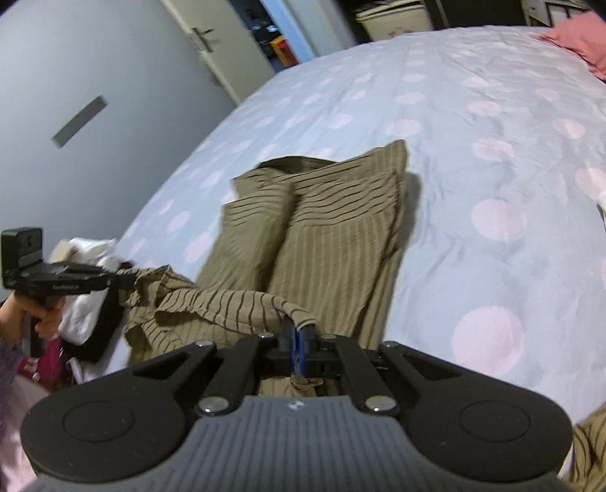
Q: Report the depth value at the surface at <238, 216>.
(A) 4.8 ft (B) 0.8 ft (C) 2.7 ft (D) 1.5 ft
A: (D)
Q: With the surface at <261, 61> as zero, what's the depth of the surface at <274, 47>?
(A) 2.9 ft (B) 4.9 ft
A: (A)
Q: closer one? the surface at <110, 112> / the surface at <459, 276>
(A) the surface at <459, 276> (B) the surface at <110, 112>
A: (A)
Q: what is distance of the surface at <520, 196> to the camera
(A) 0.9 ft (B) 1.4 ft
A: (A)
